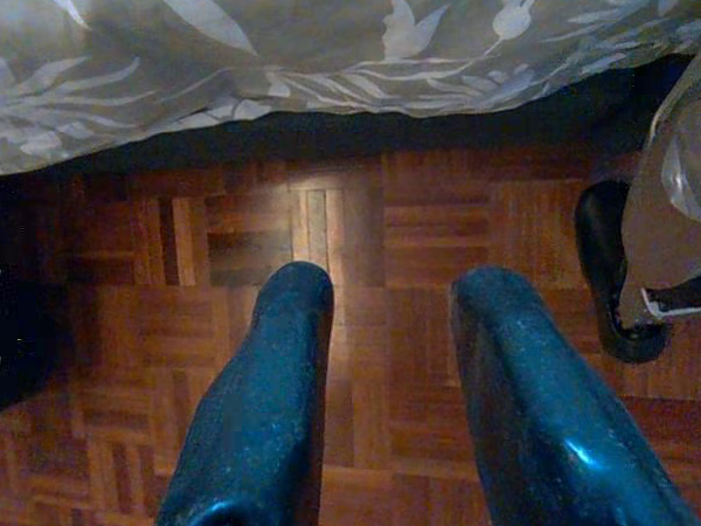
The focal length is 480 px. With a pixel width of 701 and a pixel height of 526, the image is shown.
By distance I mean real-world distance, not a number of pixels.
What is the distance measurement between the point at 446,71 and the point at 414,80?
1.9 cm

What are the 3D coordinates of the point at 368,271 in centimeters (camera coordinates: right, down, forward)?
(2.3, 1.2, 65.3)

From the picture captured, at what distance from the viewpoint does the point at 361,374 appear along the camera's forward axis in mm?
675

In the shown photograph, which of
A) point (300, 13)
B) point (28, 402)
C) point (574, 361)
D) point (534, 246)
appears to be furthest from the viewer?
point (28, 402)

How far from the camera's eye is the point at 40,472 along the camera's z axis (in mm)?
869

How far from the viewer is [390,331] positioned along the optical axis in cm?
65.5

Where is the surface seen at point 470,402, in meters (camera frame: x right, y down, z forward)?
(0.023, 0.027, 0.092)

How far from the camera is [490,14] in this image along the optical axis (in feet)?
0.660

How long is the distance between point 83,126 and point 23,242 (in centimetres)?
62.2

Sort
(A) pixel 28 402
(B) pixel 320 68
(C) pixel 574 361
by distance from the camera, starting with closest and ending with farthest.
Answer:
(C) pixel 574 361
(B) pixel 320 68
(A) pixel 28 402

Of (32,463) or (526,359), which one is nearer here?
(526,359)

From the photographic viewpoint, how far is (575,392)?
0.200 feet

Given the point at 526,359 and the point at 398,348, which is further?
the point at 398,348

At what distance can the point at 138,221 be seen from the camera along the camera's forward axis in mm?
744

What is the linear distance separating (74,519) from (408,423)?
2.162 ft

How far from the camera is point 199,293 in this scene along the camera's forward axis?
729mm

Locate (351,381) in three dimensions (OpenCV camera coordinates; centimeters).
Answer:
(-0.1, 17.0, 68.0)

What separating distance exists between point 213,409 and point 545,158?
1.958ft

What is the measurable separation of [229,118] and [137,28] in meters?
0.141

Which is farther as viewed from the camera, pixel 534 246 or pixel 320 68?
pixel 534 246

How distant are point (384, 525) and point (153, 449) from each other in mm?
399

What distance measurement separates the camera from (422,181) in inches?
24.39

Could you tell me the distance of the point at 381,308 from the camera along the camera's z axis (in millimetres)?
655
